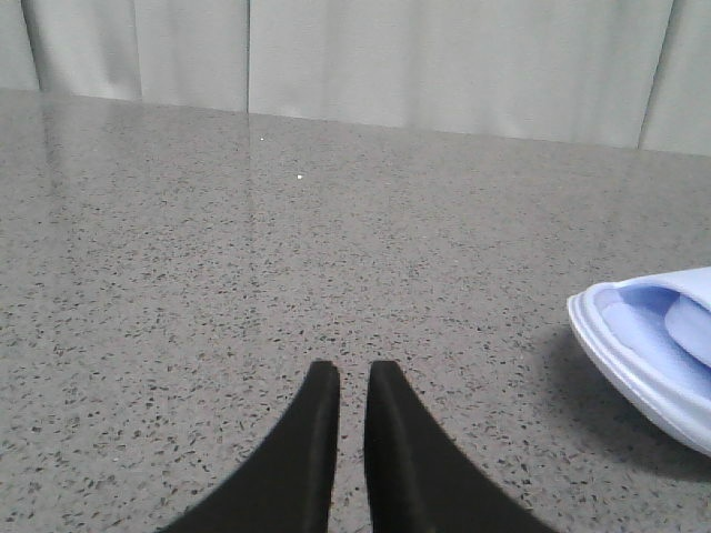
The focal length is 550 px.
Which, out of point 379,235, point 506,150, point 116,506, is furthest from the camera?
point 506,150

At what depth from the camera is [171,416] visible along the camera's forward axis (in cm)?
20.7

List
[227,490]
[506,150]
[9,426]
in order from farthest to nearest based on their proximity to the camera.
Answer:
1. [506,150]
2. [9,426]
3. [227,490]

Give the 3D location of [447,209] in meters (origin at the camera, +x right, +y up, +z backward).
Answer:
(0.070, 0.027, -0.418)

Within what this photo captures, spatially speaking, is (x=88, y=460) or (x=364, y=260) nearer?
(x=88, y=460)

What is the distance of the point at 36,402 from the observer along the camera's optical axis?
0.682 feet

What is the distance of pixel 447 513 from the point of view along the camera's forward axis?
0.065 m

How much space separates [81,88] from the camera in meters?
0.625

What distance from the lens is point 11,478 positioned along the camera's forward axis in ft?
0.584

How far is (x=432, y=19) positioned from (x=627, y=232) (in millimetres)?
310

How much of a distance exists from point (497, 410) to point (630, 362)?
55mm

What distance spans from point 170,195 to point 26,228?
9.4cm

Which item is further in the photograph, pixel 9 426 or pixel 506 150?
pixel 506 150

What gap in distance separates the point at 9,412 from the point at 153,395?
50 millimetres

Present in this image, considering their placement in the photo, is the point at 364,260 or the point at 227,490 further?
the point at 364,260

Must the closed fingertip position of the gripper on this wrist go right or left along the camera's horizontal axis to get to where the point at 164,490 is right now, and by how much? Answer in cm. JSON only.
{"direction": "left", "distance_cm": 6.2}

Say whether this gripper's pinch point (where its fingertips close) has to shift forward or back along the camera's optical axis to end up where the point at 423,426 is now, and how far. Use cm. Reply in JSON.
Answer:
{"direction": "back", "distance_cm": 3.0}

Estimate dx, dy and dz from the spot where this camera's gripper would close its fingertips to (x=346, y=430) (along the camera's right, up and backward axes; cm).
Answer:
(-0.3, -3.7, -9.2)

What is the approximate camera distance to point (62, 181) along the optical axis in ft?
1.318

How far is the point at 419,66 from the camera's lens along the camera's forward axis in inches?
23.62

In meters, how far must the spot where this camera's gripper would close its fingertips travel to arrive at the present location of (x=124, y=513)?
0.102

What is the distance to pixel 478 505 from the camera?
67 millimetres

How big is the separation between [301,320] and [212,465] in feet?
0.303

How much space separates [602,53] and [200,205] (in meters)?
0.457

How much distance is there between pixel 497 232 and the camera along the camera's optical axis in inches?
15.19

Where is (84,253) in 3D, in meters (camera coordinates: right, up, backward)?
(-0.153, -0.005, -0.311)

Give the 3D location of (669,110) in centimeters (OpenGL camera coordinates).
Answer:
(34.4, 14.8, -60.8)
